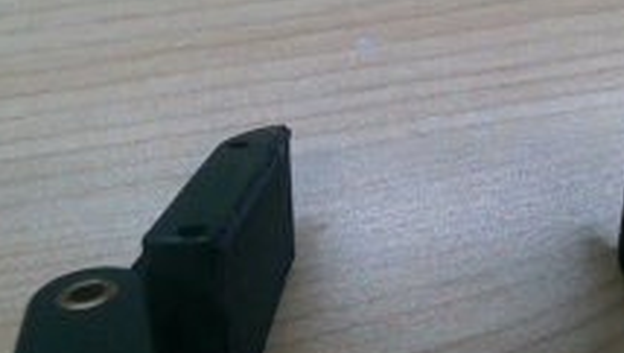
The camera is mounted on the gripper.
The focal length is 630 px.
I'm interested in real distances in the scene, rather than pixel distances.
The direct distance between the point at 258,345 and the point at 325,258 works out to 31 mm.
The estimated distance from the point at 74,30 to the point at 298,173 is 59 mm.
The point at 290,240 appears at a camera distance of 107 mm.
